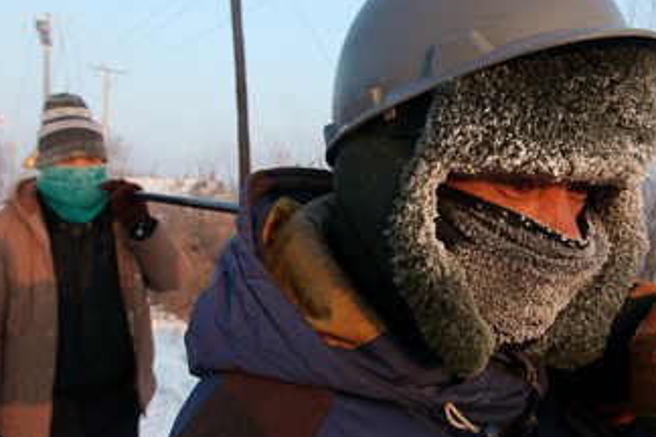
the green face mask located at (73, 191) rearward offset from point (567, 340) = 1.4 metres
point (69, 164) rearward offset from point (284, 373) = 1.7 metres
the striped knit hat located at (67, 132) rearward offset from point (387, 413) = 1.7 metres
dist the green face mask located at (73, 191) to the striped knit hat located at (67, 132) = 0.3 metres
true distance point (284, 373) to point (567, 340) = 0.5 metres
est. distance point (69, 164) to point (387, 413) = 2.1 metres
